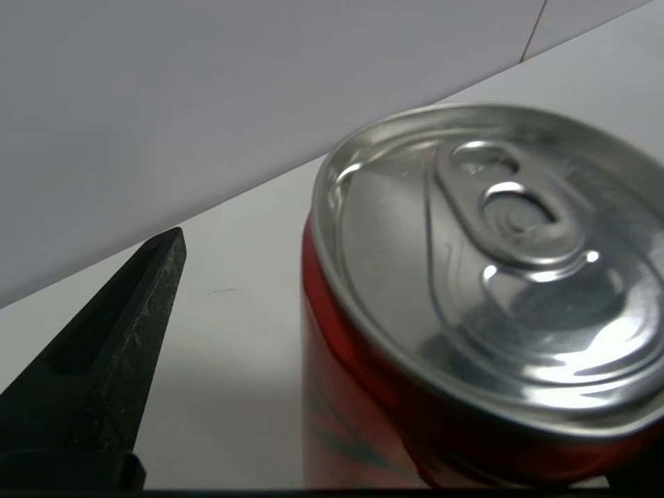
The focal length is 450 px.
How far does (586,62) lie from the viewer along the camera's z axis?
1.265 feet

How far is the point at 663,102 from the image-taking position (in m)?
0.356

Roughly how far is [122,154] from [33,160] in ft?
0.126

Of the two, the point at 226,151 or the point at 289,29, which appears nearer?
the point at 289,29

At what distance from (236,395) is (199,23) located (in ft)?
0.545

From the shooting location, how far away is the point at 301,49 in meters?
0.235

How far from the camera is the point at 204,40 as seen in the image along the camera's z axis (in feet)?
0.652

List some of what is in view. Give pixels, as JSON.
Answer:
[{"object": "can", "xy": [492, 277]}]

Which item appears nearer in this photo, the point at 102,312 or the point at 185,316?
the point at 102,312

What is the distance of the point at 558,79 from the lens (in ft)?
1.212

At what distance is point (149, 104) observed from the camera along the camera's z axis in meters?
0.203

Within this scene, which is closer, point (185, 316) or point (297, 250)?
point (185, 316)

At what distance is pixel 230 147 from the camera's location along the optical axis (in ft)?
0.823

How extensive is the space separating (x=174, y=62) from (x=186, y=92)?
0.053ft

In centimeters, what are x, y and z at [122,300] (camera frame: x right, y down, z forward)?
(-4.3, 1.1, 8.9)

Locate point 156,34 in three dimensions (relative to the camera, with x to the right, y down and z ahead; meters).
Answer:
(-0.074, -0.091, 0.183)

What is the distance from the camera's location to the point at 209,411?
194 millimetres

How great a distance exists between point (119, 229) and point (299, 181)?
0.369ft
